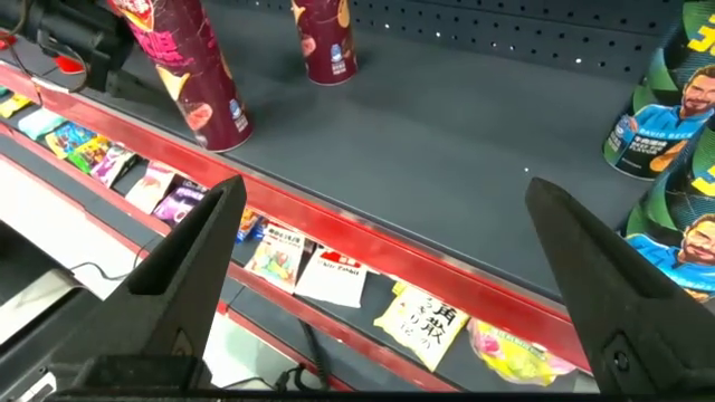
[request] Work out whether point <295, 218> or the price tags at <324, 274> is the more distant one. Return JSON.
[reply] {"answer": "price tags at <324, 274>"}
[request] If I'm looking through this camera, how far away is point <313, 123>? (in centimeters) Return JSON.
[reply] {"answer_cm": 41.2}
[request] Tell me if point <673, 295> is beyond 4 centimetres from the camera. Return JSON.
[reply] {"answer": true}
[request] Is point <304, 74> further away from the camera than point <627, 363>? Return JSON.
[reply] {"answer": true}
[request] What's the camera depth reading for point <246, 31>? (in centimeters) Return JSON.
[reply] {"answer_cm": 58.3}
